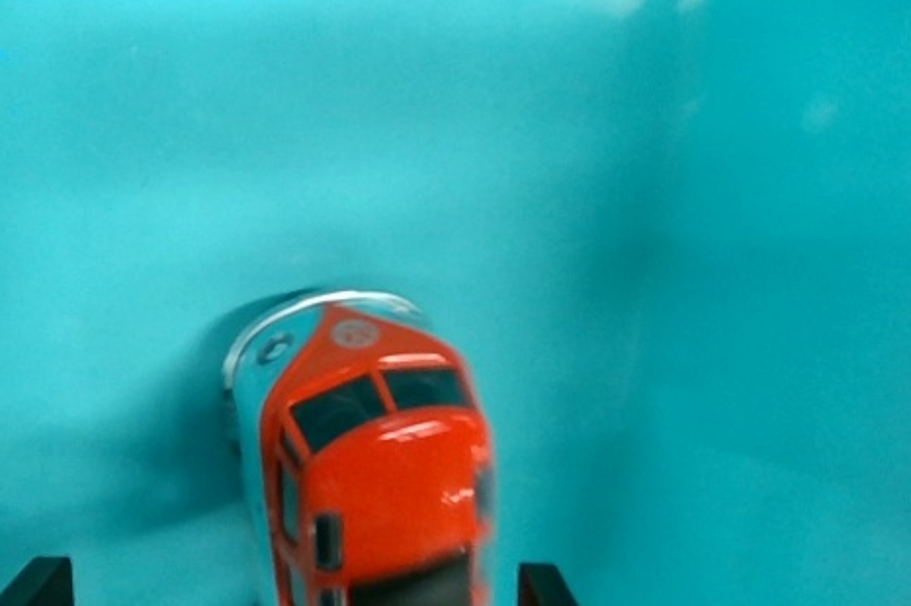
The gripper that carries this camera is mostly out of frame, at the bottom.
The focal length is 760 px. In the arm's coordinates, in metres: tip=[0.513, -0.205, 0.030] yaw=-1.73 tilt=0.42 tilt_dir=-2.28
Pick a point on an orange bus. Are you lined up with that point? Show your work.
Orange bus: at (374, 556)
Going straight down, the gripper lands at: (301, 577)
Offset right in the image ≈ 0.007 m
Offset up in the image ≈ 0.022 m
Image right, in the arm's axes = (cos(yaw), sin(yaw)) = (cos(-1.73), sin(-1.73)) = (-0.159, -0.987)
Image up, in the arm's axes = (-sin(yaw), cos(yaw)) = (0.987, -0.159)
Move = offset right × image right + offset up × image up = 0.007 × (-0.159, -0.987) + 0.022 × (0.987, -0.159) = (0.021, -0.010) m
New position = tip + move = (0.513, -0.205) + (0.021, -0.010) = (0.534, -0.215) m
Length of the move = √(0.021² + (-0.010)²) = 0.023 m
Lined up (within 0.02 m)? 0.023 ≥ 0.02, so no
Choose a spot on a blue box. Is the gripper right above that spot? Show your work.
Blue box: at (14, 219)
Going straight down, the gripper lands at: (301, 577)
Offset right in the image ≈ -0.047 m
Offset up in the image ≈ 0.079 m
Image right, in the arm's axes = (cos(yaw), sin(yaw)) = (cos(-1.73), sin(-1.73)) = (-0.159, -0.987)
Image up, in the arm's axes = (-sin(yaw), cos(yaw)) = (0.987, -0.159)
Move = offset right × image right + offset up × image up = -0.047 × (-0.159, -0.987) + 0.079 × (0.987, -0.159) = (0.085, 0.034) m
New position = tip + move = (0.513, -0.205) + (0.085, 0.034) = (0.598, -0.171) m
Length of the move = √(0.085² + 0.034²) = 0.092 m
Lined up (within 0.02 m)? 0.092 ≥ 0.02, so no
